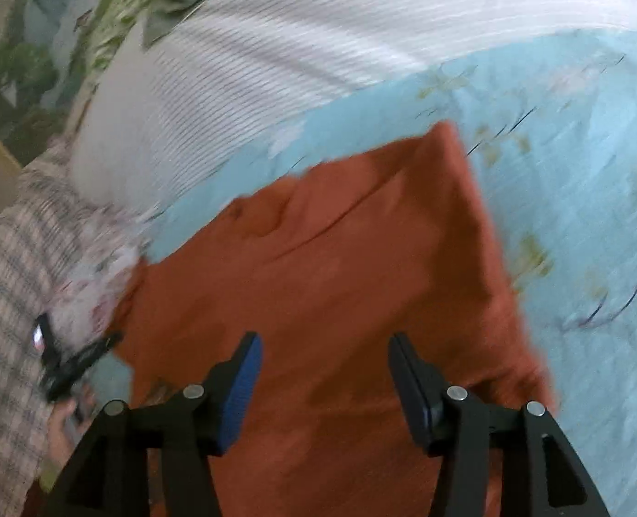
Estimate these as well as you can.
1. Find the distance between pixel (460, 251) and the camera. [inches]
6.7 inches
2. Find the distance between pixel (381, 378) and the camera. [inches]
6.4 inches
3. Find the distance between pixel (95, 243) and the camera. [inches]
23.9 inches
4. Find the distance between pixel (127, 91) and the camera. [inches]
14.7 inches
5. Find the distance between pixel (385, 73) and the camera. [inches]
13.5 inches
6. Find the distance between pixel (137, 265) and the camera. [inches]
21.7 inches
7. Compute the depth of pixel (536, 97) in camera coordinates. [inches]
7.2 inches
